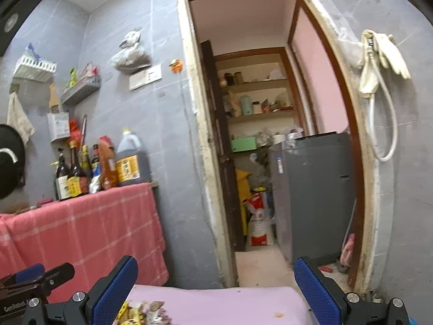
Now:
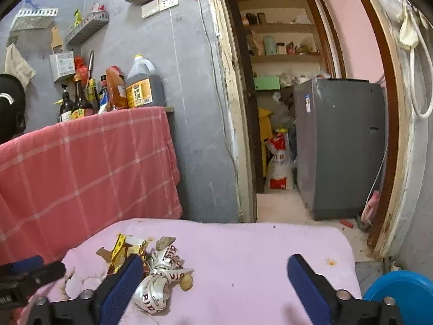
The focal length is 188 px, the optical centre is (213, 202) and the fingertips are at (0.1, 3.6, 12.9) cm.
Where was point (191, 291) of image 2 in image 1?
out of view
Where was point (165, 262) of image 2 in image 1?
[158, 319]
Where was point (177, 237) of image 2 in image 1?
[165, 301]
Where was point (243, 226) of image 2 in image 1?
[216, 291]
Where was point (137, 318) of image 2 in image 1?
out of view
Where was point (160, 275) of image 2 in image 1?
out of view
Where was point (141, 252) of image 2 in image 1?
[139, 313]
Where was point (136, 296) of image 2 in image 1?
out of view
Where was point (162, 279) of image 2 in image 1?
out of view
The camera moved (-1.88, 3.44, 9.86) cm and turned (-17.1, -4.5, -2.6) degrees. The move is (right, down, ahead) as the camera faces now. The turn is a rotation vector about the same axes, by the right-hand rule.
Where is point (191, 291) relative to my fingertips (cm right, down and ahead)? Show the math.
Match in image 1: out of view, so can't triangulate
Estimated depth ≈ 19.1 cm
Right of the camera ≈ -2.5 cm
Down from the camera ≈ 9.8 cm
Offset = (right, down, depth) - fingertips = (-2.5, 9.8, 19.1) - (0.1, 3.6, 12.9) = (-2.6, 6.2, 6.2) cm
Would closing now pinch that exact spot? no
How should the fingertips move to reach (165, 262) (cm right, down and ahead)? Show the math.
Match in image 1: (158, 319)
Lens distortion: too large to triangulate
Estimated depth ≈ 21.1 cm
Right of the camera ≈ -5.7 cm
Down from the camera ≈ 7.1 cm
Offset = (right, down, depth) - fingertips = (-5.7, 7.1, 21.1) - (0.1, 3.6, 12.9) = (-5.8, 3.5, 8.2) cm
Would closing now pinch that exact spot? no
